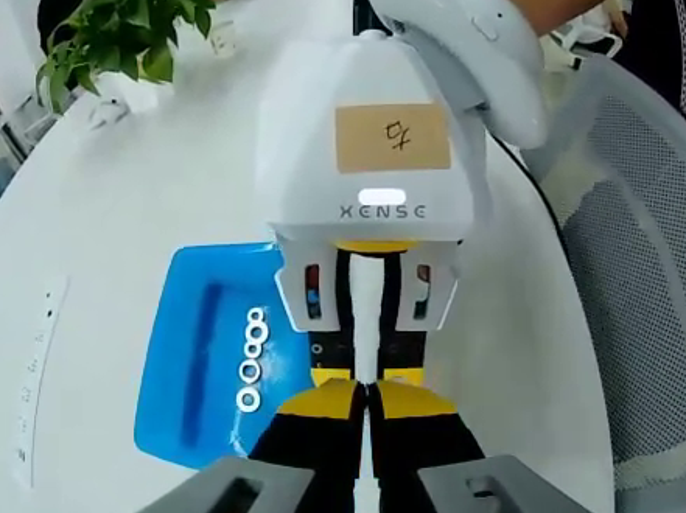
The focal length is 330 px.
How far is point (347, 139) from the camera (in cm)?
7.0
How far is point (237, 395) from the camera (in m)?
0.21
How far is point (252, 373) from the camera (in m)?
0.23
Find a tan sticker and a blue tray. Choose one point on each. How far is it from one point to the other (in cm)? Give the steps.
Tan sticker: at (380, 137), depth ≈ 6.9 cm
Blue tray: at (193, 425), depth ≈ 19.8 cm
Gap across the image ≈ 21.8 cm
Depth gap = 19.8 - 6.9 = 12.9 cm
Straight-line distance = √(gap across the image² + depth gap²) = √(21.8² + 12.9²) = 25.3 cm
